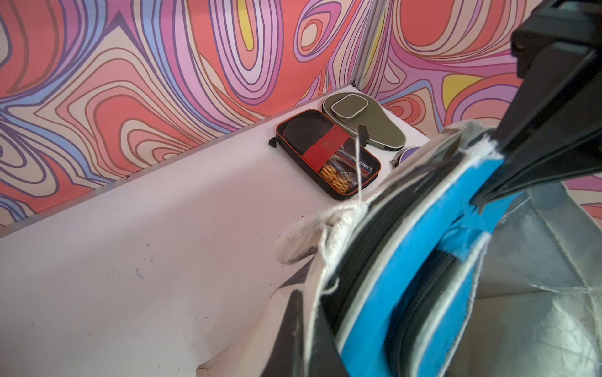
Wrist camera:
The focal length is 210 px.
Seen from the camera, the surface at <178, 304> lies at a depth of 348 millimetres.
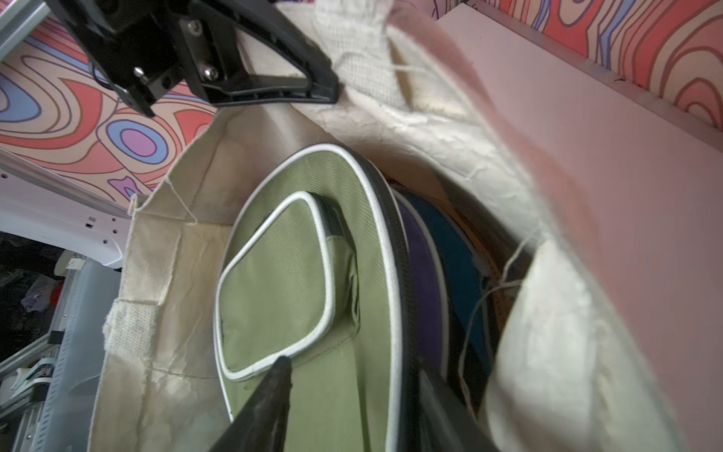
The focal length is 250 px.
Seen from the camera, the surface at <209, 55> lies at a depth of 136 millimetres.
